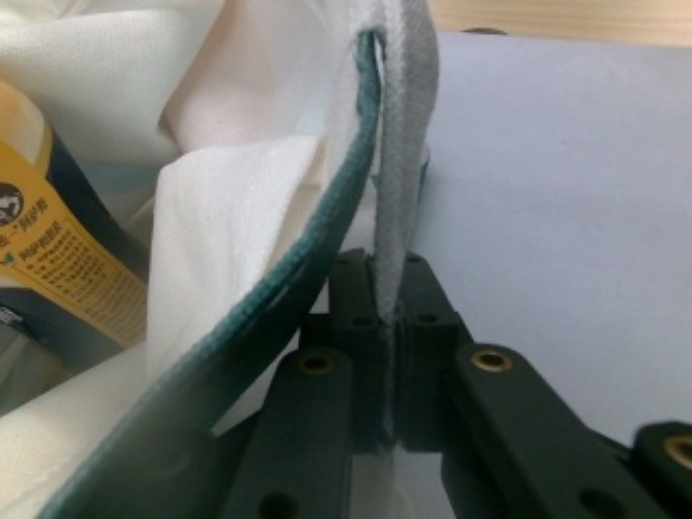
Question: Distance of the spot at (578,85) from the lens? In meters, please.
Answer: 0.257 m

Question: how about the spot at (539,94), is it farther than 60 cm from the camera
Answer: no

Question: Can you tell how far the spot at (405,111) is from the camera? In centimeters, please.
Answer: 8.0 cm

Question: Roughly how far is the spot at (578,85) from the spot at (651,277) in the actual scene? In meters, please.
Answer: 0.123 m

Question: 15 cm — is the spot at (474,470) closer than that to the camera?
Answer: yes

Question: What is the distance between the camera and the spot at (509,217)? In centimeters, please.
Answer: 21.7 cm

